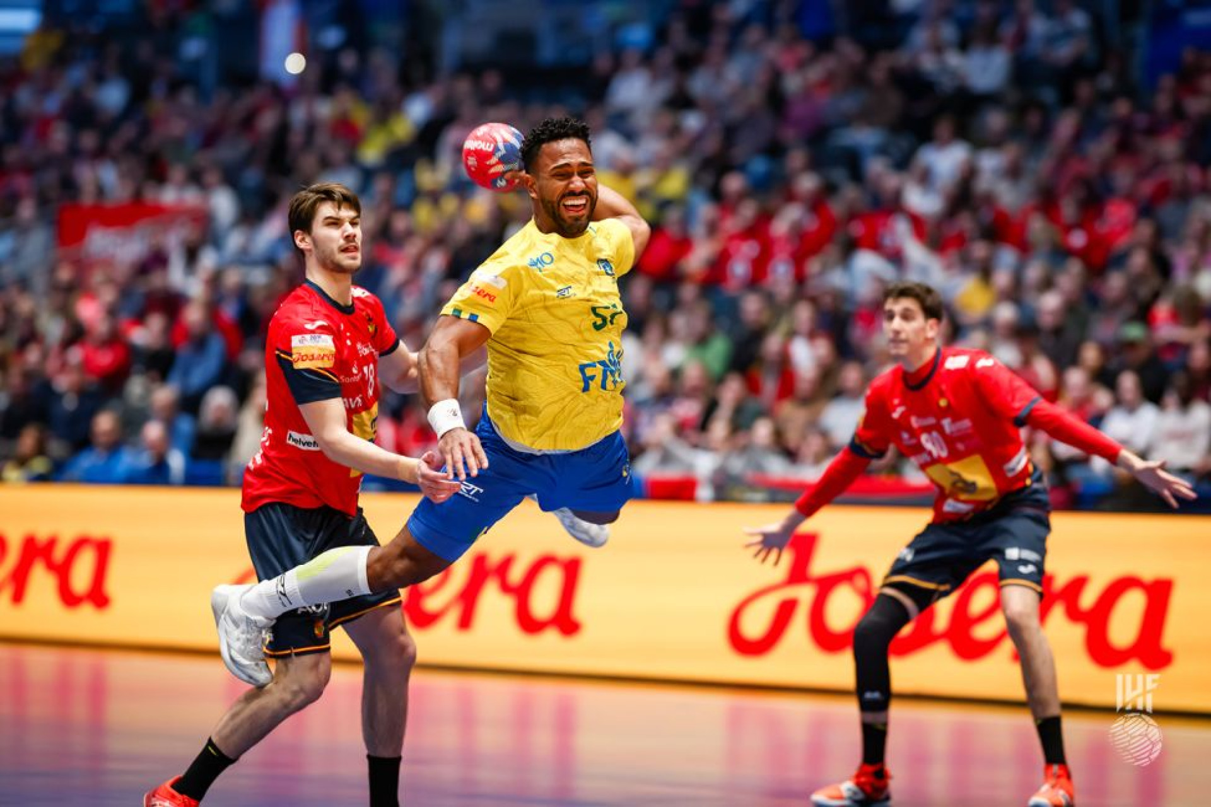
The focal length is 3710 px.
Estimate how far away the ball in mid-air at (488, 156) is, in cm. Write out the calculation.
Opposite edges: (493, 122), (493, 190)
True size ≈ 29.0 cm
Apparent size = 190 − 122 = 68 px
Depth = focal length × true size ÷ apparent size = 3710 × 29.0 ÷ 68 = 1582.2 cm
